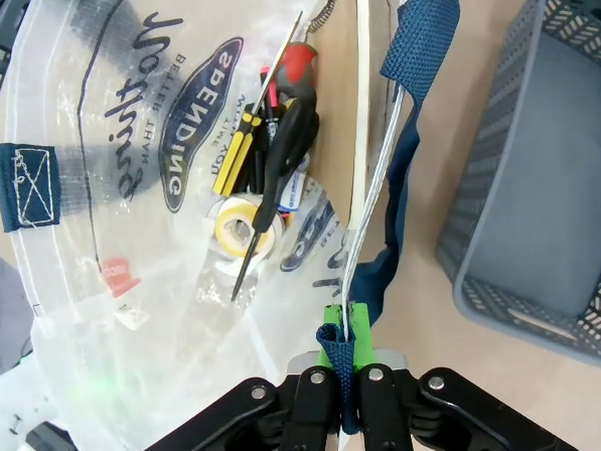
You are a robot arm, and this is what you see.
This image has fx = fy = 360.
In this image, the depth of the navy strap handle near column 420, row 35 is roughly 3.9 in.
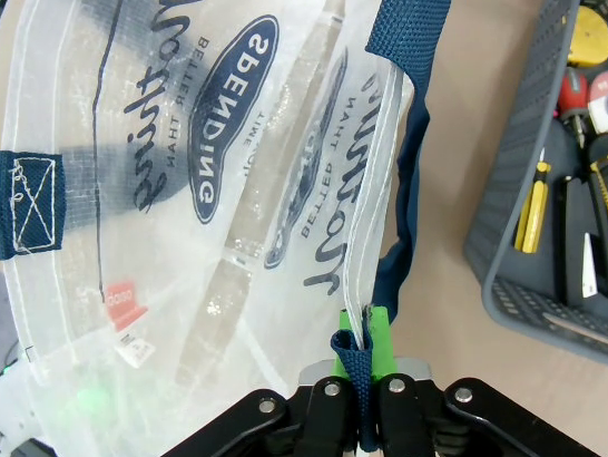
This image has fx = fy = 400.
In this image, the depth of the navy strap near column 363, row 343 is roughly 4.6 in.
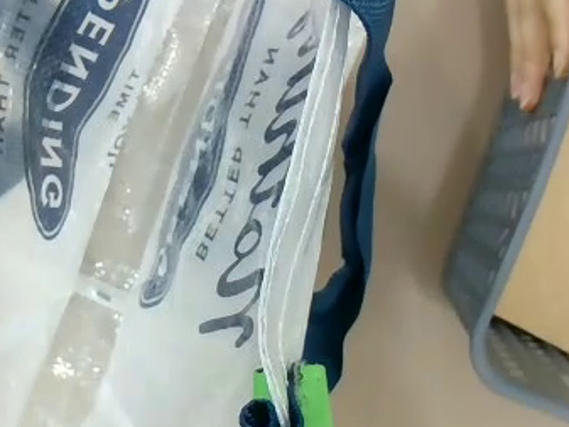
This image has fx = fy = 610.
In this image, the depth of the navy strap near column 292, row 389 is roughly 4.7 in.
